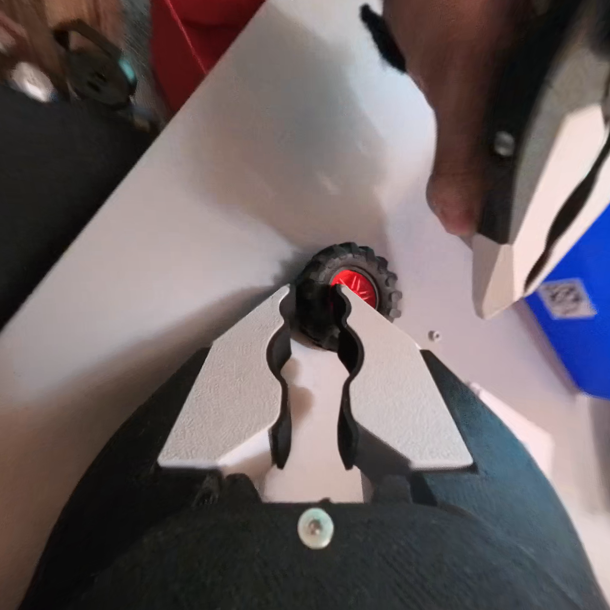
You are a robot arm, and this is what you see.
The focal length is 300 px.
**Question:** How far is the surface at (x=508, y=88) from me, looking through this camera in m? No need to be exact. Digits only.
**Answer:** 0.08

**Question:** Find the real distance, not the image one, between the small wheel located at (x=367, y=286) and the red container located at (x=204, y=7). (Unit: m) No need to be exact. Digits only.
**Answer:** 0.92

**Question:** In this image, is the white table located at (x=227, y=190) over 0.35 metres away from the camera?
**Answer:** No

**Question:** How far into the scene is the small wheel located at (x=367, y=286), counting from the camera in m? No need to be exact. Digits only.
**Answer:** 0.16

